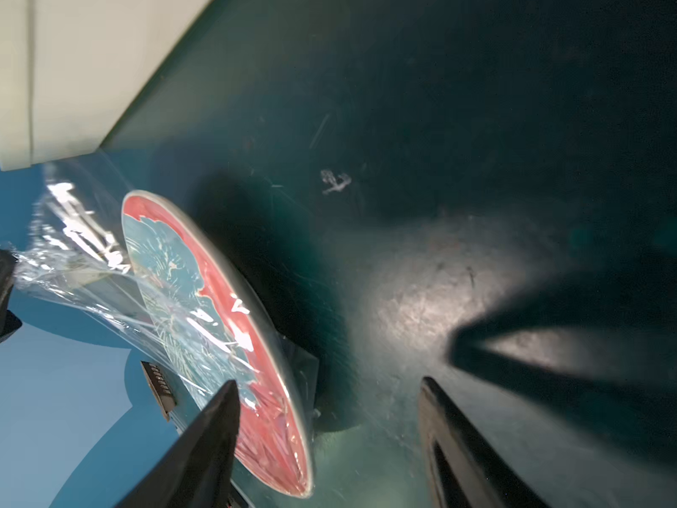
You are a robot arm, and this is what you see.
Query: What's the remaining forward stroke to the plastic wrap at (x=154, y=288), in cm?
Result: approximately 13.6 centimeters
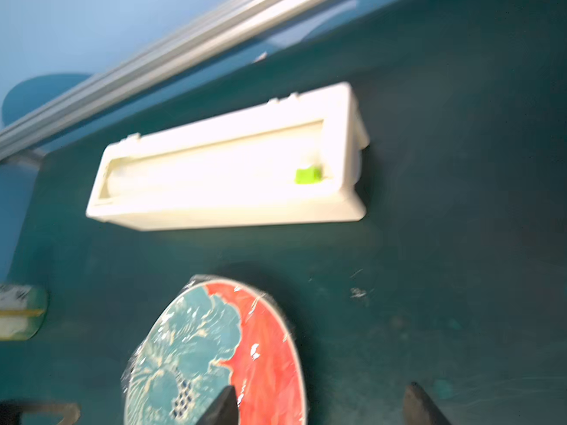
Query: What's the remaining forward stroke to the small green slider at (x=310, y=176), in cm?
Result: approximately 17.1 centimeters
